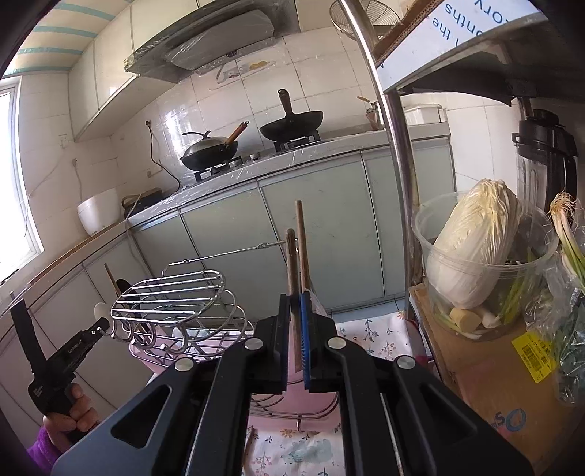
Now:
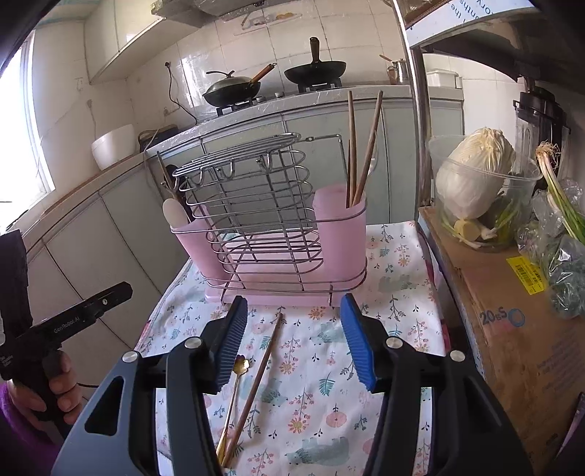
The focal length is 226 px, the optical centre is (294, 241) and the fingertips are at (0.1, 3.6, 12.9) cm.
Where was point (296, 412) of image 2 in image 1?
out of view
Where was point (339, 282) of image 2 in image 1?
[306, 413]
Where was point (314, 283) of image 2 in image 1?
[279, 413]
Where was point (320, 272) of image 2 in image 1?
[283, 406]
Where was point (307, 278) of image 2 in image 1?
[271, 409]
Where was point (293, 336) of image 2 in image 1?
[265, 453]
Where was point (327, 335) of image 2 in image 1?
[298, 455]
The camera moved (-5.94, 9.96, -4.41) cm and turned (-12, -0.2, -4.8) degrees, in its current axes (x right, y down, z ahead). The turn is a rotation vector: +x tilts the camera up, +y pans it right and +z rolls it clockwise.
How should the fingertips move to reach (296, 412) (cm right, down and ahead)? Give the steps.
Match in image 1: out of view, so can't triangulate
Depth ~ 20.8 cm
Right of the camera ~ 0.3 cm
Down from the camera ~ 19.9 cm
From the fingertips = (right, down, depth) - fingertips = (0.3, 19.9, 20.8) - (0.1, 3.6, 12.9) = (0.2, 16.3, 7.9) cm
If I closed now, would that point be between the fingertips? no
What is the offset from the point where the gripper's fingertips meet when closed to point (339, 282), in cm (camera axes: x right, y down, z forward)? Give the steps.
Match in image 1: (306, 413)
Lens distortion: too large to triangulate
Depth ~ 29.0 cm
Right of the camera ~ 5.9 cm
Down from the camera ~ 5.4 cm
From the fingertips = (right, down, depth) - fingertips = (5.9, 5.4, 29.0) - (0.1, 3.6, 12.9) = (5.8, 1.8, 16.1) cm
If I closed now, would that point be between the fingertips? no
